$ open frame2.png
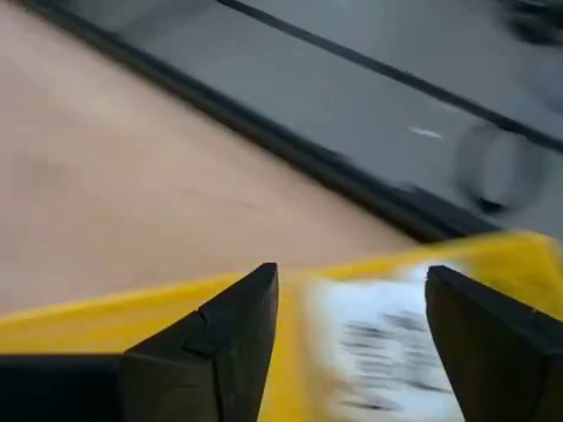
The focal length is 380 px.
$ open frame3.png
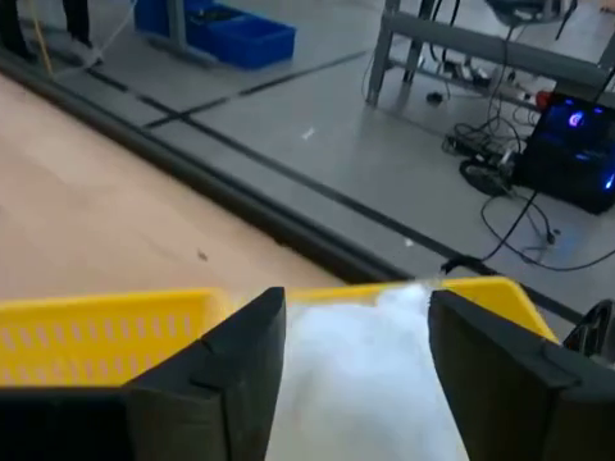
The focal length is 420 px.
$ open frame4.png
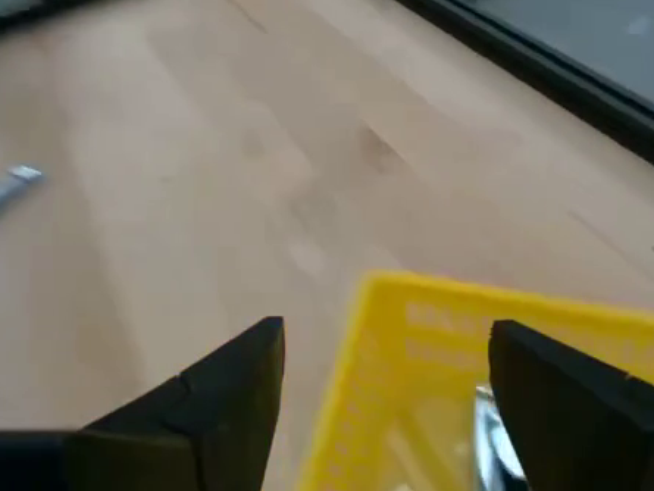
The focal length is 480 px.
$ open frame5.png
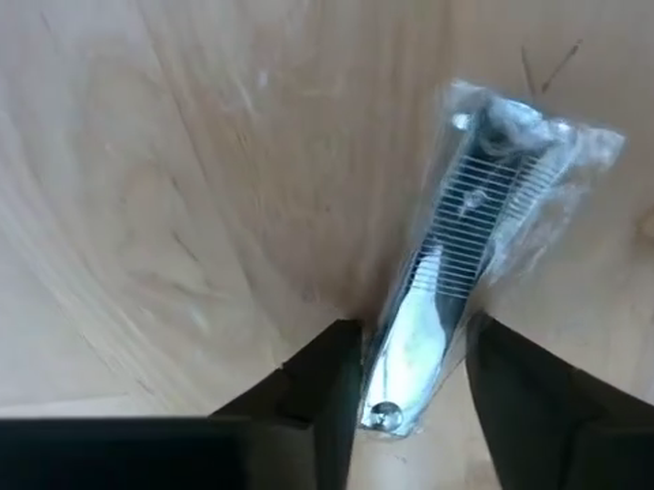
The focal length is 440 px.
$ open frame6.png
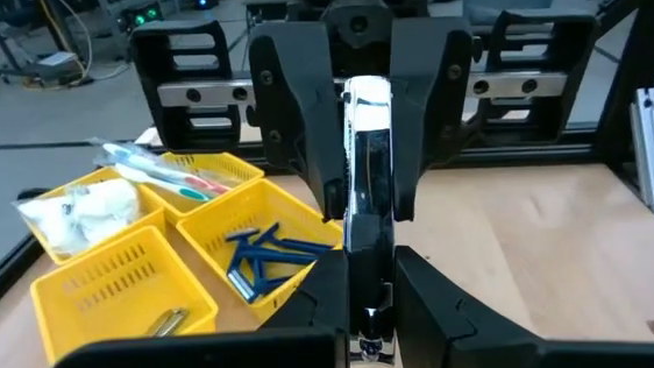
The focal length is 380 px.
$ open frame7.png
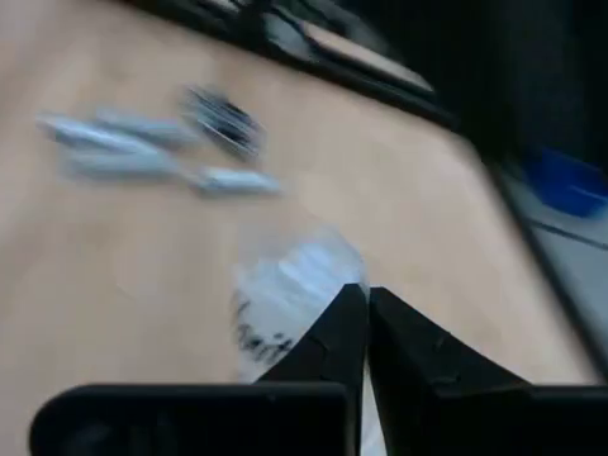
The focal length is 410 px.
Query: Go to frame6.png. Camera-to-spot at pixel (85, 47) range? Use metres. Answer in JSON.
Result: {"estimate_m": 3.96}
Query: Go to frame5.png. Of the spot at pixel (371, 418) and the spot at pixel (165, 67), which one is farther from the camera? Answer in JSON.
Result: {"estimate": "spot at pixel (371, 418)"}
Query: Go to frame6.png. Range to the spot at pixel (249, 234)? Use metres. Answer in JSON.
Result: {"estimate_m": 0.43}
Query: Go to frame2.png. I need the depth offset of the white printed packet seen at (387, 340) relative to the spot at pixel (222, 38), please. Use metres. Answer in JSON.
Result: {"estimate_m": -1.64}
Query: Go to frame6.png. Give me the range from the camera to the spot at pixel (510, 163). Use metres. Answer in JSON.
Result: {"estimate_m": 0.51}
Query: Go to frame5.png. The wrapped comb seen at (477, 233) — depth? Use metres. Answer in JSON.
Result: {"estimate_m": 0.08}
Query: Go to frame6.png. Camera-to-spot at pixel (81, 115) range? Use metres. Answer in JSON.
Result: {"estimate_m": 3.04}
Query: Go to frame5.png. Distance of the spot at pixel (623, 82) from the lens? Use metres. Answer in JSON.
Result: {"estimate_m": 0.07}
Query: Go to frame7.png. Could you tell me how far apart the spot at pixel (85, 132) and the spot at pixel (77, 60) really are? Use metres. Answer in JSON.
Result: {"estimate_m": 0.12}
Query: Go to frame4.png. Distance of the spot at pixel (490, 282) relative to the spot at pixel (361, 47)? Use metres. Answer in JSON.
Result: {"estimate_m": 0.24}
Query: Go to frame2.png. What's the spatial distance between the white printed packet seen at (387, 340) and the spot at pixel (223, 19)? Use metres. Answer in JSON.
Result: {"estimate_m": 2.03}
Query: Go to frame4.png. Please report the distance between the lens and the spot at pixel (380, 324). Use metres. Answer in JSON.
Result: {"estimate_m": 0.18}
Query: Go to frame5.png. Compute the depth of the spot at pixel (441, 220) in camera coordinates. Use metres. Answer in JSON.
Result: {"estimate_m": 0.08}
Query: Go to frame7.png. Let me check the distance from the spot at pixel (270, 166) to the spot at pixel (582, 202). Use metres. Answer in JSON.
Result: {"estimate_m": 3.01}
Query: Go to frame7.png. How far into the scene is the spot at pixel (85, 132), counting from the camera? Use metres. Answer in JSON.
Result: {"estimate_m": 0.31}
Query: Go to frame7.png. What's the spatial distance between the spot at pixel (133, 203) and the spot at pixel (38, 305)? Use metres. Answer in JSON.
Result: {"estimate_m": 0.10}
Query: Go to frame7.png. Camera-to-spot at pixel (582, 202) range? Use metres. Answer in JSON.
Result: {"estimate_m": 2.70}
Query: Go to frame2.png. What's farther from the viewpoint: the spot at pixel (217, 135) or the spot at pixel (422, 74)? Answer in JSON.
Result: {"estimate": "spot at pixel (422, 74)"}
